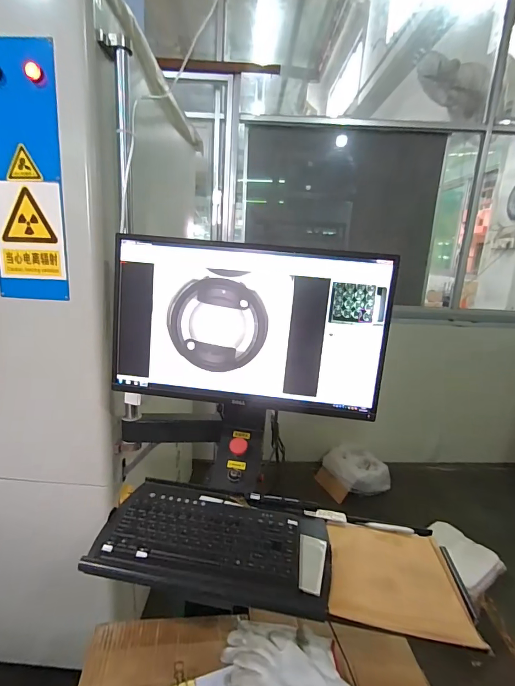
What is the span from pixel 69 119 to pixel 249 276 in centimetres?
47.3

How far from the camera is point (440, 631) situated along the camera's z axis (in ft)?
1.620

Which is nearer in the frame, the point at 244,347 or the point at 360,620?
the point at 360,620

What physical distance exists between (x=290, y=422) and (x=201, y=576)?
1.706 metres

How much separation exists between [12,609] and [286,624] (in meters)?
0.915

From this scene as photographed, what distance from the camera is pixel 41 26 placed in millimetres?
658

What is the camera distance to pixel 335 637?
627 millimetres

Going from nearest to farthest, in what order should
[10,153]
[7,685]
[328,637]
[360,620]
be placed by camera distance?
[360,620], [328,637], [10,153], [7,685]

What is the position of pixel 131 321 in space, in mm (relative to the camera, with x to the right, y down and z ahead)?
(-260, -44, 729)

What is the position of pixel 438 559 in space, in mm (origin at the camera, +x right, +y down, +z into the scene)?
(309, 369, 623)

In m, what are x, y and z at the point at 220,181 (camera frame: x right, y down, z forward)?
(-0.192, -0.845, 1.870)

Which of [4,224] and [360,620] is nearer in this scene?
[360,620]

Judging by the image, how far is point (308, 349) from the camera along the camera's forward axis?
71.1 cm

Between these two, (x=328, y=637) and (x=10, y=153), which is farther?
(x=10, y=153)

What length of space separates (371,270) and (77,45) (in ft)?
2.302

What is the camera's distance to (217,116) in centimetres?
180.6

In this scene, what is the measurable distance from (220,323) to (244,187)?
4.815ft

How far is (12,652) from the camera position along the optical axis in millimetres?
1037

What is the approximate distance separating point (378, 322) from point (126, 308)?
1.646 ft

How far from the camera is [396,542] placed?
0.653 m

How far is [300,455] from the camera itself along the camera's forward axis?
2.237m

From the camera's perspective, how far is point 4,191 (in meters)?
0.730

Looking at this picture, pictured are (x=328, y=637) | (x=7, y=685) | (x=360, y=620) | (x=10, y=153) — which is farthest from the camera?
(x=7, y=685)
